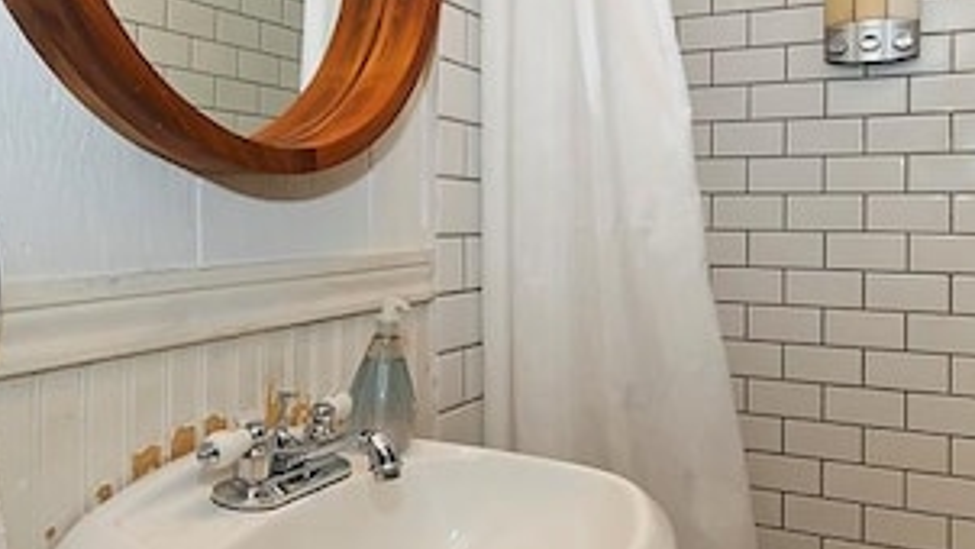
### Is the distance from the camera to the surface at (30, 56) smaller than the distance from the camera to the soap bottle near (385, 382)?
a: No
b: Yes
b: Yes

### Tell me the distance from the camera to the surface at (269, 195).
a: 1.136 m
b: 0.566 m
a: 1.136 m

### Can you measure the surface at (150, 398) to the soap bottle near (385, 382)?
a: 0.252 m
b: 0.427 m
a: 0.252 m

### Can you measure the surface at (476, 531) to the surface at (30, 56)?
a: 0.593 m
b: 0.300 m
a: 0.593 m

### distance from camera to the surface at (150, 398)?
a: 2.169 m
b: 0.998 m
b: 0.998 m

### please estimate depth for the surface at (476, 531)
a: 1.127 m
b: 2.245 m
a: 1.127 m

